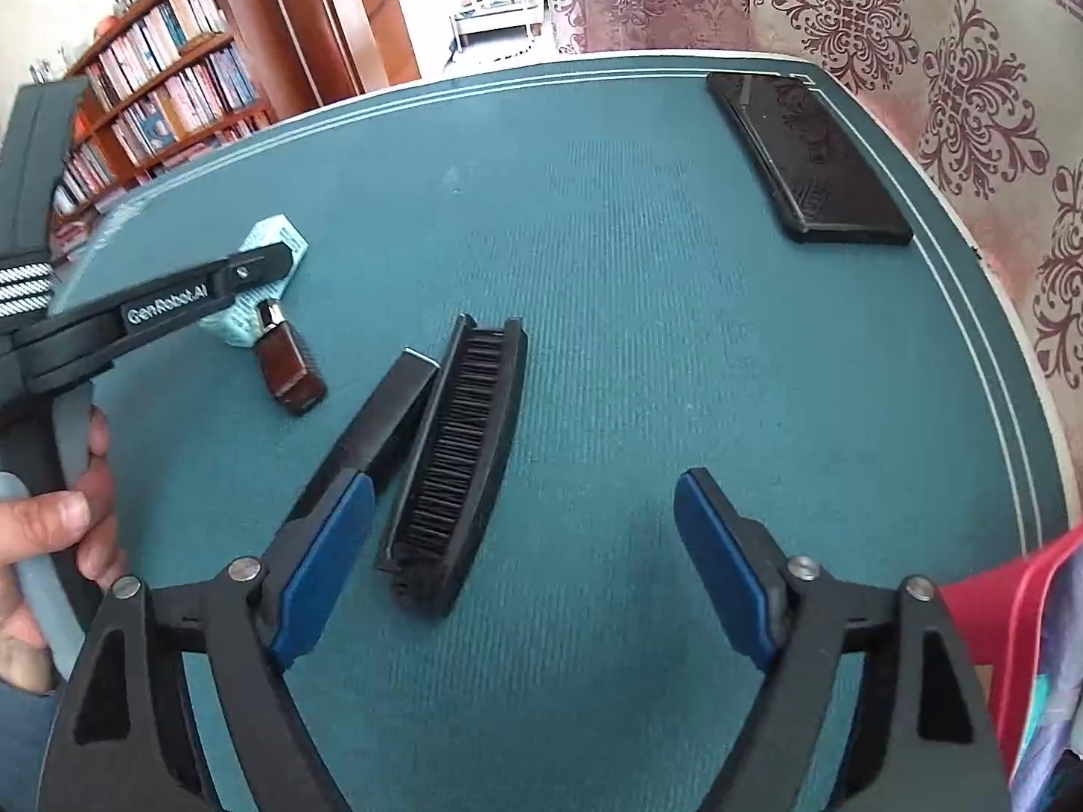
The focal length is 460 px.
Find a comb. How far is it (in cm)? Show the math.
Position in the image: (458, 470)
Endpoints: (413, 449), (502, 479)
Apparent size = √((502 - 413)² + (479 - 449)²) = 94 px
Real size ≈ 2.9 cm
Depth = focal length · real size / apparent size = 460 · 2.9 / 94 = 14.2 cm
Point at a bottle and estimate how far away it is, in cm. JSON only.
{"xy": [287, 358], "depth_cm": 16.5}
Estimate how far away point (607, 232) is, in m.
0.195
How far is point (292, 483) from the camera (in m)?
0.154
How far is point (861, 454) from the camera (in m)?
0.123
